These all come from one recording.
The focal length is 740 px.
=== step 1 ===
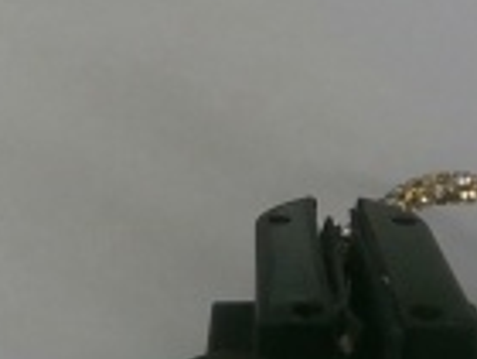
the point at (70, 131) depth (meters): 0.185
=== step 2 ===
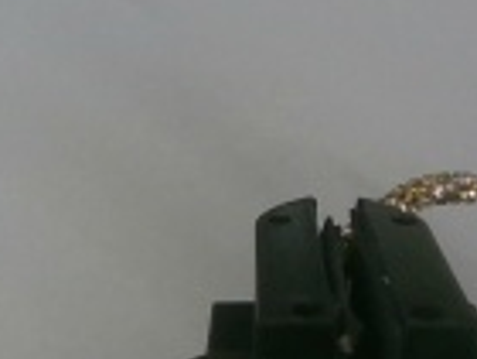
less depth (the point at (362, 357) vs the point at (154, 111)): point at (362, 357)
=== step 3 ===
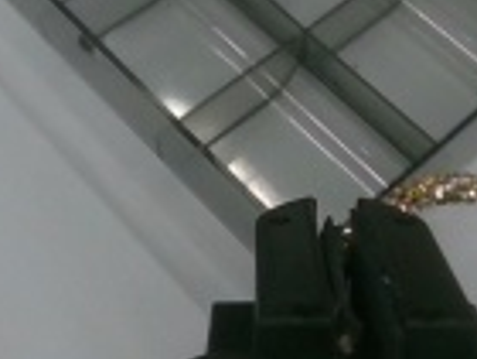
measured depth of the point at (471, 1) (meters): 0.269
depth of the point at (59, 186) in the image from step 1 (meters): 0.178
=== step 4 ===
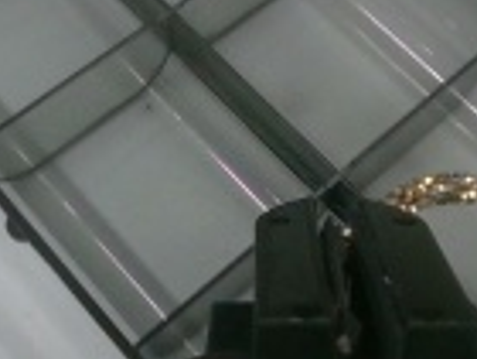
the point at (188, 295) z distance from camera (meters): 0.178
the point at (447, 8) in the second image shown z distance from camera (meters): 0.237
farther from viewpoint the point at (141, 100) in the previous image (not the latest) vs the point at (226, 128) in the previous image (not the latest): point at (226, 128) in the previous image (not the latest)
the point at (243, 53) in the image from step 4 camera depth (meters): 0.207
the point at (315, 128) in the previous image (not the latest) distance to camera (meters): 0.248
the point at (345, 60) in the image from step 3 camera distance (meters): 0.262
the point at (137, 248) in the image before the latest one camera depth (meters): 0.230
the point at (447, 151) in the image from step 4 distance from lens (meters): 0.195
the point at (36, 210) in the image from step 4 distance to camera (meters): 0.187
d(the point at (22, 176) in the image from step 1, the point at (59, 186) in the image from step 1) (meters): 0.010
